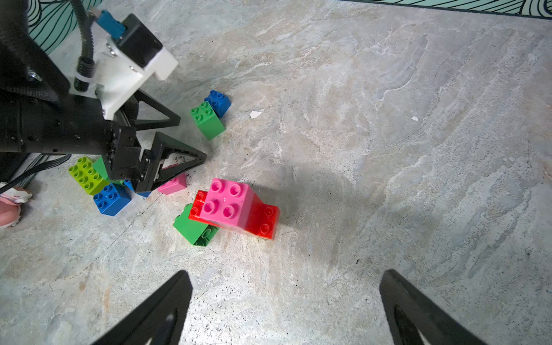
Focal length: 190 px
Is the gripper located left or right of the green square brick @ (207, 120) in the camera view?
[A] right
[B] left
Answer: [A] right
For the gripper to distance itself from the red brick @ (266, 220), does it need to move left or right?
[A] right
[B] left
Answer: [A] right
On the screen, to get to the green square brick @ (207, 120), which vertical direction does the red brick @ (266, 220) need to take?
[A] up
[B] down
Answer: [A] up
